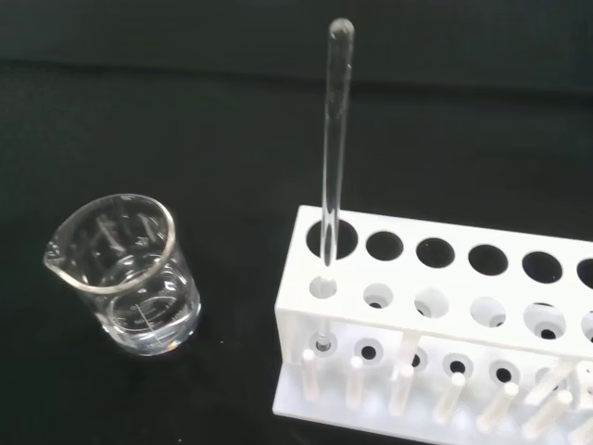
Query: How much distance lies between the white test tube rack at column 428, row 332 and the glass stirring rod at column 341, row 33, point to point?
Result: 16.6 cm
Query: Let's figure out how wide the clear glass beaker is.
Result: 6.6 cm
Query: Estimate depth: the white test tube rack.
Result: 29.1 cm
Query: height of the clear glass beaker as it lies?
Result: 9.7 cm
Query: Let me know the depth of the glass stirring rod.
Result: 18.6 cm
